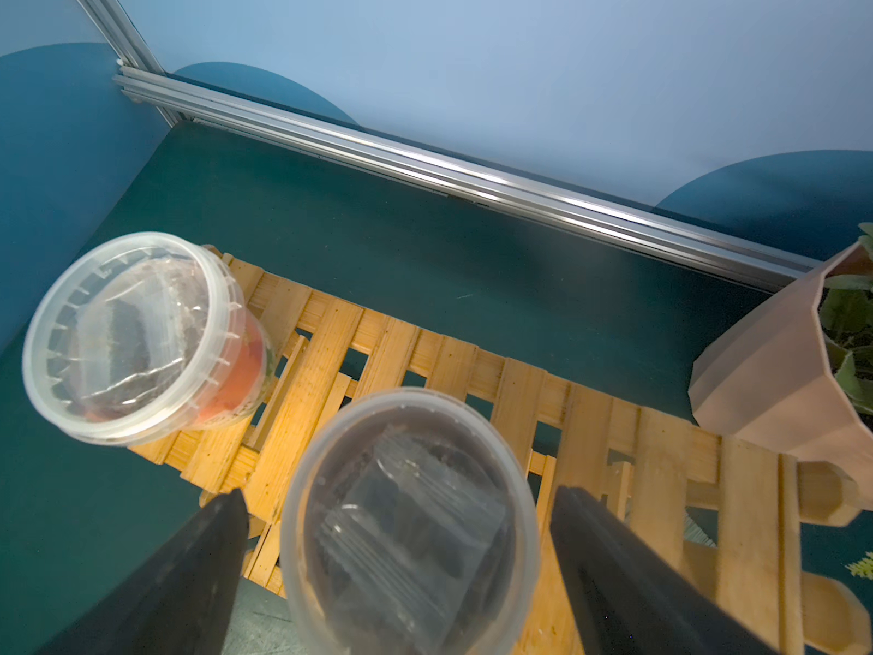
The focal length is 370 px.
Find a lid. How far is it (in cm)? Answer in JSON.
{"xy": [133, 331], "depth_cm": 12.4}
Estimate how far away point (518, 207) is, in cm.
47.4
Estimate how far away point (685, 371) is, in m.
0.44
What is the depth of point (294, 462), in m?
0.17
